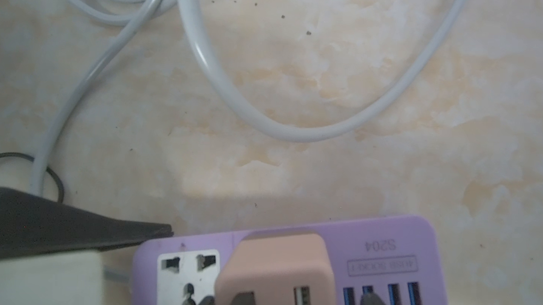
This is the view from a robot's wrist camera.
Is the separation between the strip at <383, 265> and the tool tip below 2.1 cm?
No

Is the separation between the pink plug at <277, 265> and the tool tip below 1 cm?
No

